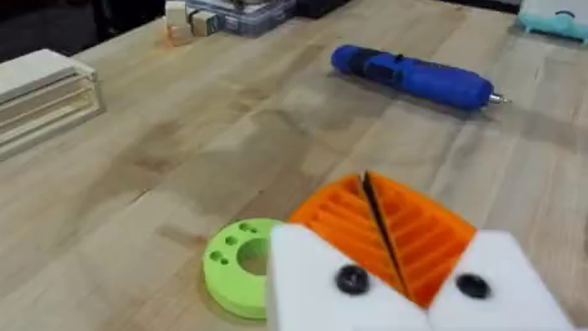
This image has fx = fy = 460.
Tell me which of pixel 221,292 and pixel 105,9 is more distant from the lens.
Pixel 105,9 is further away.
What distance separates pixel 155,291 from the camera, in millimetres?
Roughly 343 mm.
pixel 308,121 or pixel 137,48 nearer to camera
Going with pixel 308,121.
Can you tell how far pixel 380,8 is from the camera, in millimetres?
Estimated at 879 mm.
In this picture, how far from the camera is pixel 524,173, in millimetres?
Around 489 mm.
